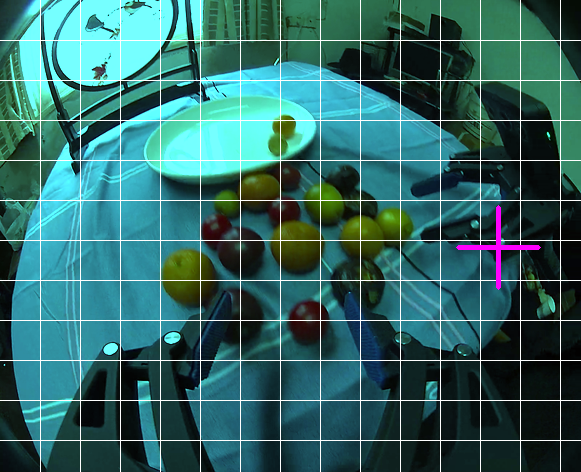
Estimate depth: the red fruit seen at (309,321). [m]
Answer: 0.142 m
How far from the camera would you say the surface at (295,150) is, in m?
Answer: 0.243 m
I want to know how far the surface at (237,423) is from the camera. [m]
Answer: 0.107 m
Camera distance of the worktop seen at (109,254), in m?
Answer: 0.189 m
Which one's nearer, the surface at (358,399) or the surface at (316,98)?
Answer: the surface at (358,399)
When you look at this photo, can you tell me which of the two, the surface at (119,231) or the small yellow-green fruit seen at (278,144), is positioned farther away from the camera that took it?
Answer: the small yellow-green fruit seen at (278,144)
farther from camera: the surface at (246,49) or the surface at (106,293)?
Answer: the surface at (246,49)
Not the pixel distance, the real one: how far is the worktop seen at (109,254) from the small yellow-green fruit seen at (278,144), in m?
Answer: 0.242 m
